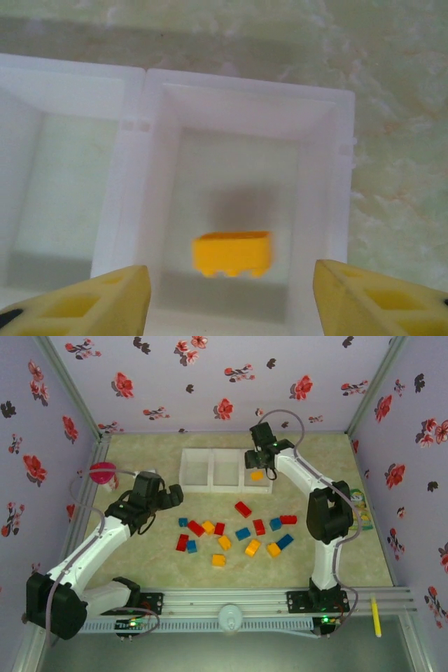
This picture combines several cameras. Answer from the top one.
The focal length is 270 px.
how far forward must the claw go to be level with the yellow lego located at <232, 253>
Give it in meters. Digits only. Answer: 0.063
